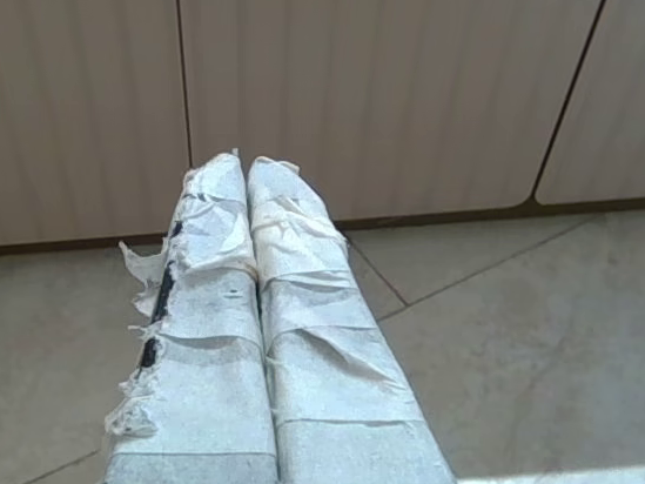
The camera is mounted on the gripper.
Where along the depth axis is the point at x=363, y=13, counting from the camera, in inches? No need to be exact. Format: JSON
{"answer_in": 30}
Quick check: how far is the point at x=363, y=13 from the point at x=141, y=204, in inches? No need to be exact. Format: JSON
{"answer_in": 14}
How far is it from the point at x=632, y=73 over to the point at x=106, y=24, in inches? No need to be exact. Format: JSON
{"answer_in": 22}
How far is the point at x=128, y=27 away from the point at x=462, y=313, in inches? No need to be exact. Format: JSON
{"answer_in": 20}
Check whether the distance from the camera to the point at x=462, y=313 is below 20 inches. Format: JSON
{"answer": false}
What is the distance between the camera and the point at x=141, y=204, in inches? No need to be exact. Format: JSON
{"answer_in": 36}
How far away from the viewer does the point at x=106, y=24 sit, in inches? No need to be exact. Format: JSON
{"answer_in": 28}
